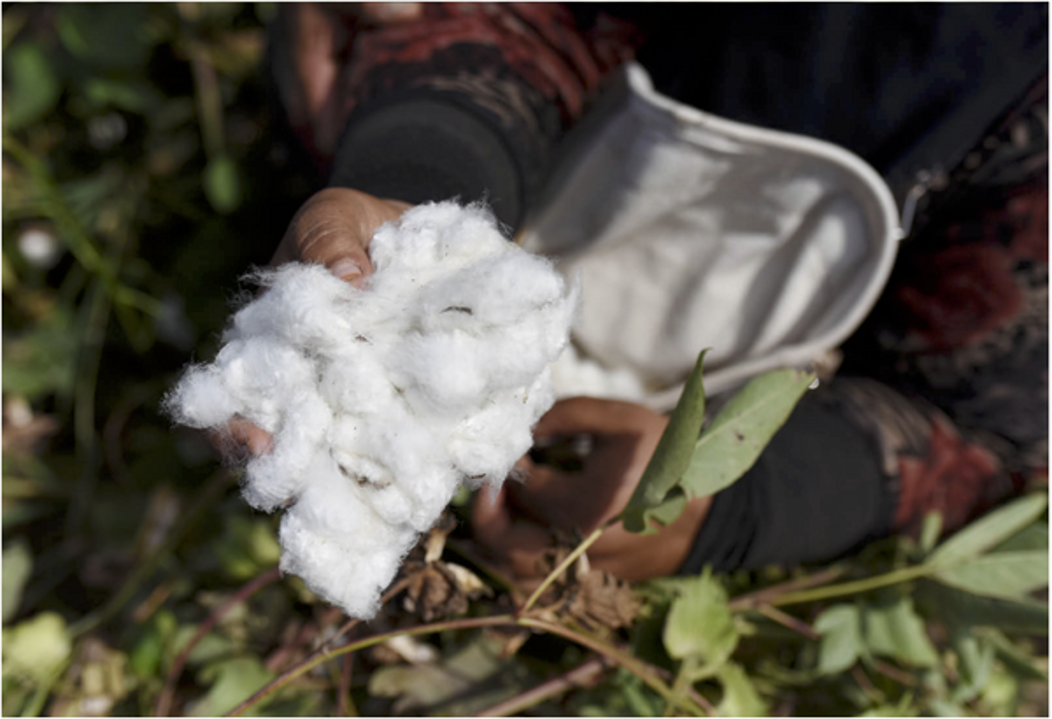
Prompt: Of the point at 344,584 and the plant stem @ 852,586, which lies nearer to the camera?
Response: point at 344,584

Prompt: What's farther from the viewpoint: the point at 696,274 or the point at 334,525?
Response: point at 696,274

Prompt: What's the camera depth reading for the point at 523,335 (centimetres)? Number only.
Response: 20.3

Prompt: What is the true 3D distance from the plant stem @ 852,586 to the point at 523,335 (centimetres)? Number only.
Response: 23.6

